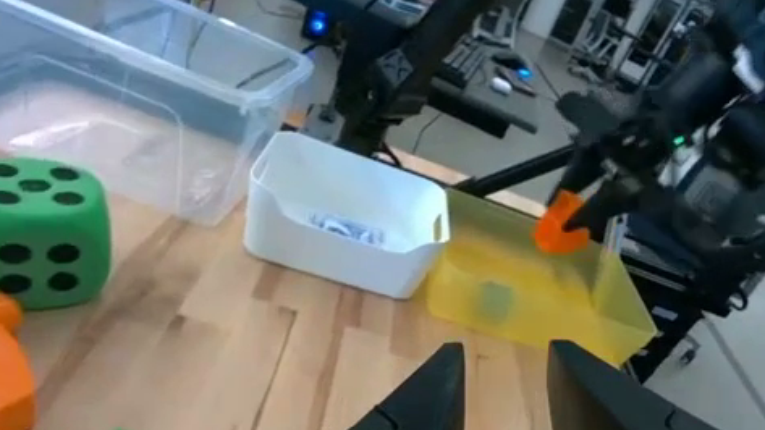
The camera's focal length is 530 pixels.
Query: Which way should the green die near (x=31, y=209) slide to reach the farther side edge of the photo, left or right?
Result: Right.
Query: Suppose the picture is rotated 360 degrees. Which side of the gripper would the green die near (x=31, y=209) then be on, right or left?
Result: Left.
